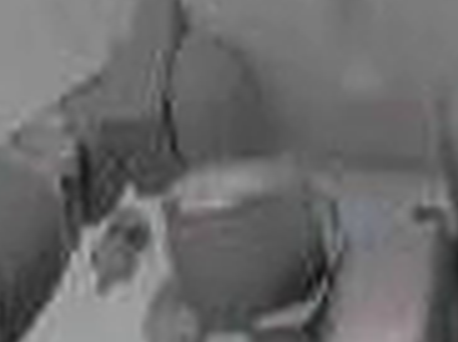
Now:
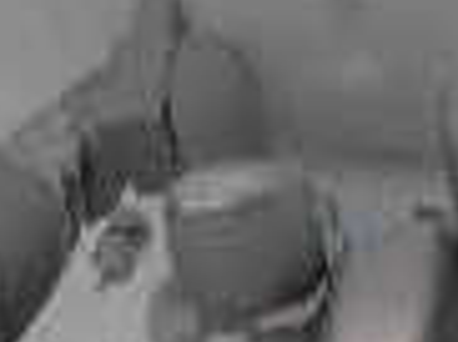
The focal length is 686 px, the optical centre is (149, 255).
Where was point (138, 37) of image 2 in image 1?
[139, 39]
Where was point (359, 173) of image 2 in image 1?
[359, 173]
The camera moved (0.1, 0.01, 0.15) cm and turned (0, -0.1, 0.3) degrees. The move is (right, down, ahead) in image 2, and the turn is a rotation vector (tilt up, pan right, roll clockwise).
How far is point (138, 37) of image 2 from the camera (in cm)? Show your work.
Match in image 1: (139, 39)
Lens distortion: too large to triangulate
Depth ≈ 11.8 cm
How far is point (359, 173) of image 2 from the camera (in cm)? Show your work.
Match in image 1: (359, 173)
Lens distortion: too large to triangulate
Depth ≈ 13.8 cm
